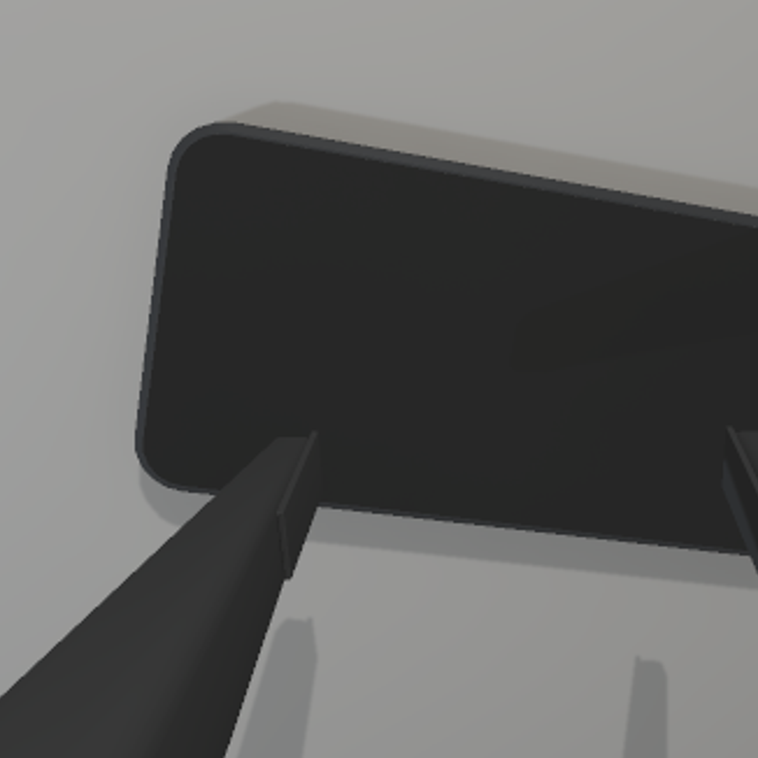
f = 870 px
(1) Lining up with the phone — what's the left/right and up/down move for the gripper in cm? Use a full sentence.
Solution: The gripper is lined up with the phone once it moves 0.4 centimeters to the left and 0.8 centimeters up.
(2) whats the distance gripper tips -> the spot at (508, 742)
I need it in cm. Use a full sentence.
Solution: From the fingertips, the distance to the spot at (508, 742) comes to 9.3 centimeters.
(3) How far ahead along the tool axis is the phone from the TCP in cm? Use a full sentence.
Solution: The axial distance from the jaws to the phone is 3.1 centimeters.
